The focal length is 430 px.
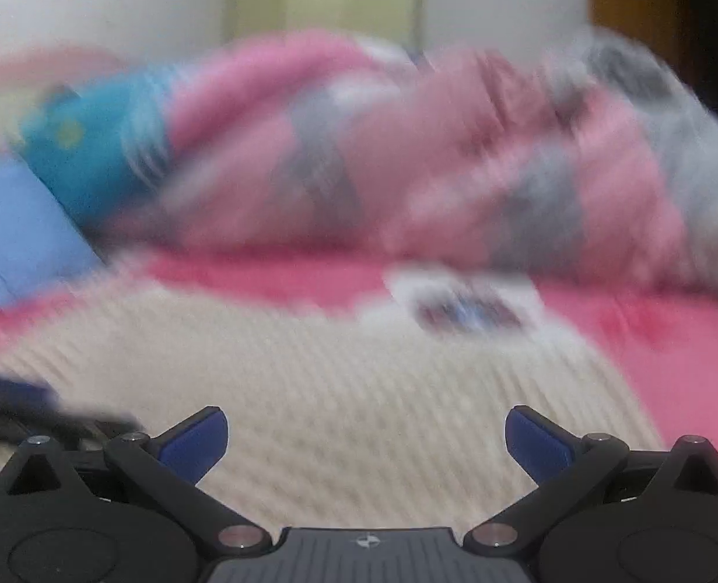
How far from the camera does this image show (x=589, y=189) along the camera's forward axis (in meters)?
0.510

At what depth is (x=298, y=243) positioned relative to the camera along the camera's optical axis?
0.641 metres

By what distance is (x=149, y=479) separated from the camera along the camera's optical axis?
0.071m

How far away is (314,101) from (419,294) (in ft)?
1.159

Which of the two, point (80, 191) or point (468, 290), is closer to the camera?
point (468, 290)

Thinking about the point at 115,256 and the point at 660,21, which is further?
the point at 660,21

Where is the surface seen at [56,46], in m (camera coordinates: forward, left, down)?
(1.051, 1.036, -0.846)

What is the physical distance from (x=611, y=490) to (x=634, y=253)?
556 mm

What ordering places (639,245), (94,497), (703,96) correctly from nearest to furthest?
(94,497) → (639,245) → (703,96)

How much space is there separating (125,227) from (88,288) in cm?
19.1

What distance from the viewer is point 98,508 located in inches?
2.27

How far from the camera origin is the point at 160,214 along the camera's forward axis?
66.5cm

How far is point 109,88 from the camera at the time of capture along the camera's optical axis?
25.78 inches

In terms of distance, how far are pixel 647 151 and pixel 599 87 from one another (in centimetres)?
15.1

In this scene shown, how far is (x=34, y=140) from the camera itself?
24.74 inches

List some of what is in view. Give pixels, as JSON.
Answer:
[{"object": "sweater", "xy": [326, 373]}]

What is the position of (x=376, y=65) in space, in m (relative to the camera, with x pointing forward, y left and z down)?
(0.697, -0.029, -0.398)

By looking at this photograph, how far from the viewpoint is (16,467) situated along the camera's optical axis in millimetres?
64
